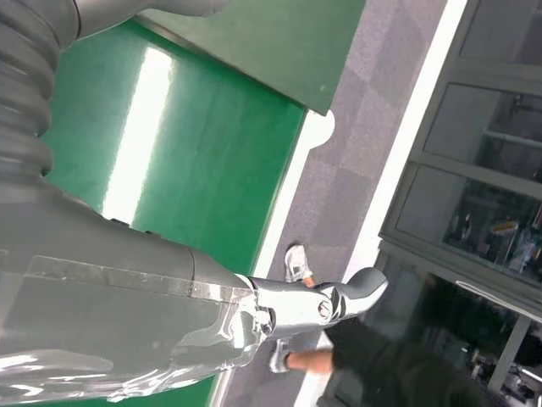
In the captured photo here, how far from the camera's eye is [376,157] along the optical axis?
2.88 metres

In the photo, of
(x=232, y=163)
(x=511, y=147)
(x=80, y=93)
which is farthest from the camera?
(x=511, y=147)

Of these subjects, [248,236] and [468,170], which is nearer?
[248,236]

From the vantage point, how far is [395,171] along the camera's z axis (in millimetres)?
3185

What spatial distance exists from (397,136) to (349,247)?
98.6cm

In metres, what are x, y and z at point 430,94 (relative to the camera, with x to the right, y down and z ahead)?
(1.372, -0.934, 3.157)

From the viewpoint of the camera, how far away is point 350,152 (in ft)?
8.46

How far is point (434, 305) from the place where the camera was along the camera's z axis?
306.1 cm

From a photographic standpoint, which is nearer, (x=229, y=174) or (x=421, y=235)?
(x=229, y=174)

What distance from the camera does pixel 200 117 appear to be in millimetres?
593

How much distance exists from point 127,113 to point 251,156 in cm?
24.5

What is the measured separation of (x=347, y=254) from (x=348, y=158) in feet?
3.09

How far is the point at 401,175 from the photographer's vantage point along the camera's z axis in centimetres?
329.9

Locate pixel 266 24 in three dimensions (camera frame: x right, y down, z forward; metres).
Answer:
(-0.006, -0.255, 0.539)

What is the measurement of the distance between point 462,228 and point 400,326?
1.00 meters

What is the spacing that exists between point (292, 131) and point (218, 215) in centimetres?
22.5

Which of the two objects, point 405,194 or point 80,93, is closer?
point 80,93

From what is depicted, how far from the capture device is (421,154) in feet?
10.58

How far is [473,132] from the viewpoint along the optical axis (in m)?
3.02

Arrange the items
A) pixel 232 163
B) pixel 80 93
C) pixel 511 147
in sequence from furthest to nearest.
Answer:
pixel 511 147 → pixel 232 163 → pixel 80 93

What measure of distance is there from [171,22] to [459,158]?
10.301ft

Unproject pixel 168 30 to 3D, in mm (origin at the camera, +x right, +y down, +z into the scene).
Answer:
(-117, -198, 440)

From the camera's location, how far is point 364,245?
10.739 feet
